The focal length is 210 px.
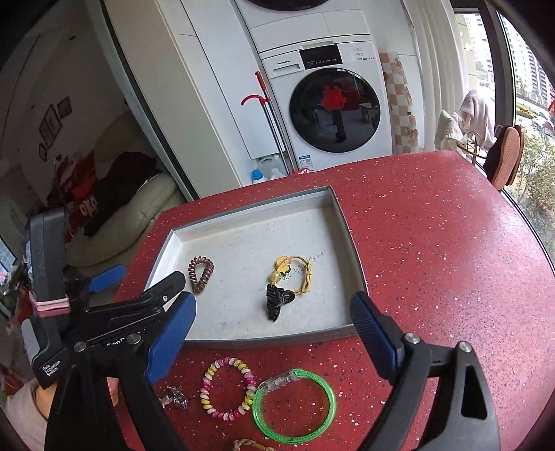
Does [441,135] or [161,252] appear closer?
[161,252]

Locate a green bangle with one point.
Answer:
(295, 406)

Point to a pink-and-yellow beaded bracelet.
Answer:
(227, 389)

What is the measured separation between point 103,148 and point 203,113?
3.640 ft

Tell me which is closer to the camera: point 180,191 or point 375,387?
point 375,387

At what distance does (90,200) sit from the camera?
138.1 cm

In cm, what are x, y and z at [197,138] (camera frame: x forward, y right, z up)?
(87.4, -34.2, 45.4)

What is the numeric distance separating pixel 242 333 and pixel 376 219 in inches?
9.12

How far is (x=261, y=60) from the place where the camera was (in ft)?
2.65

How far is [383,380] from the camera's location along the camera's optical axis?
14.0 cm

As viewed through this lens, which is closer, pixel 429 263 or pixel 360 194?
pixel 429 263

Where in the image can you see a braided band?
(252,443)

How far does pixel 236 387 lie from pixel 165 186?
1070 mm

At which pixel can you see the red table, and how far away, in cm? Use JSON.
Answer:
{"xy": [434, 243], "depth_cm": 21.4}

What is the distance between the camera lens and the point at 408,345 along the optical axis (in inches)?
2.49

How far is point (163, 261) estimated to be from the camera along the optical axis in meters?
0.33

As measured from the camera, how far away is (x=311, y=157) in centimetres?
117.6

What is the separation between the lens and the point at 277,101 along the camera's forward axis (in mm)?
955

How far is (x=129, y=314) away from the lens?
0.12m

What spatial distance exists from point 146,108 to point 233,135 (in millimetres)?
495

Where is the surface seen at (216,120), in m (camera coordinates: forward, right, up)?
(0.877, -0.257, 0.546)
